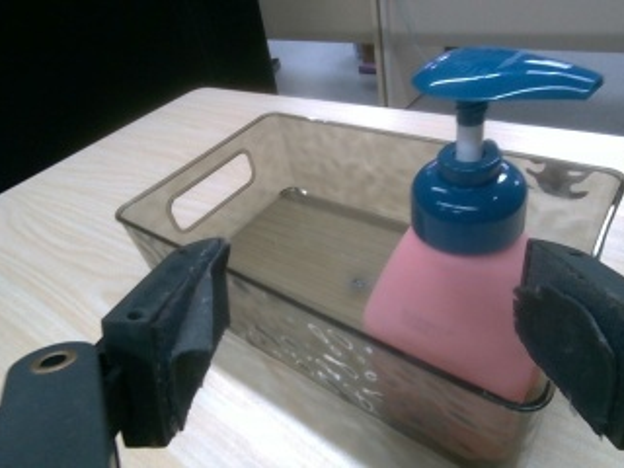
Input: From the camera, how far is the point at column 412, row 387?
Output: around 171 mm
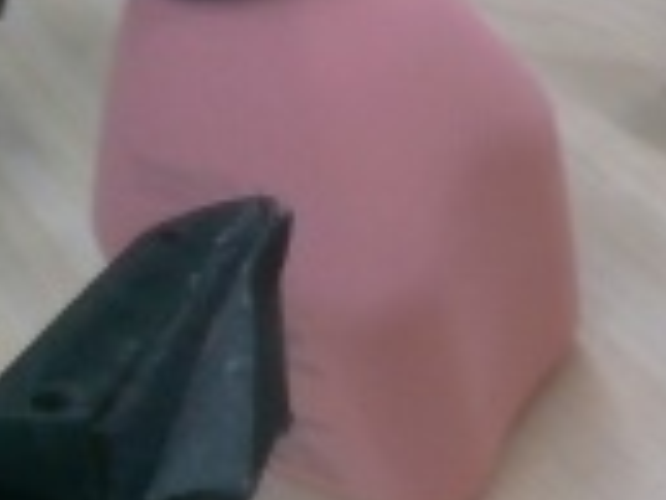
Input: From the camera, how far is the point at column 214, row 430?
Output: around 86 mm
